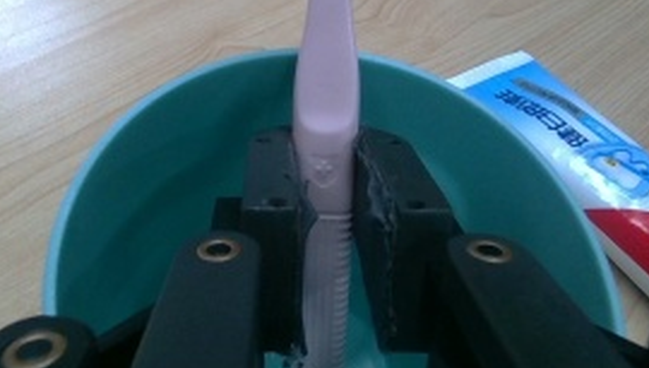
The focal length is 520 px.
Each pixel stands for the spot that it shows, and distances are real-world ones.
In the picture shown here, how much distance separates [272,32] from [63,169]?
4.51 inches

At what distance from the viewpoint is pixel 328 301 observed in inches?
3.98

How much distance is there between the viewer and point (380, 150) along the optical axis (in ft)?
0.308

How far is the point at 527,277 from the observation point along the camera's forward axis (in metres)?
0.070

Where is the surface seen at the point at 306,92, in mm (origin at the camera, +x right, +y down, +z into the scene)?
(-3, -16, 93)

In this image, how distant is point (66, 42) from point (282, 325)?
0.651 feet

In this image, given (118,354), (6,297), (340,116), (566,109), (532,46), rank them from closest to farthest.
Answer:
(118,354) < (340,116) < (6,297) < (566,109) < (532,46)

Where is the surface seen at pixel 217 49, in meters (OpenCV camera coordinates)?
(-0.049, -0.062, 0.236)

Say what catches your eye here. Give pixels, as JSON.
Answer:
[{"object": "teal cup", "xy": [143, 205]}, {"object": "slim pale pink plastic toothbrush", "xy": [325, 73]}]

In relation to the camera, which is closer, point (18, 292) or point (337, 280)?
point (337, 280)

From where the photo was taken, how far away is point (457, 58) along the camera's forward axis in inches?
10.14

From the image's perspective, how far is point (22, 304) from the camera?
6.42 inches

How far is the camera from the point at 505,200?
9.1 cm

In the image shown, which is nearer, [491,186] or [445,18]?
[491,186]

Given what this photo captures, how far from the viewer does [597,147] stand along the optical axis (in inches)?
8.23

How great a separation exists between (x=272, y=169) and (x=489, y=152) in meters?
0.037

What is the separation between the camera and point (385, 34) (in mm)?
258

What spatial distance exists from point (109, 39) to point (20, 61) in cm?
3.8
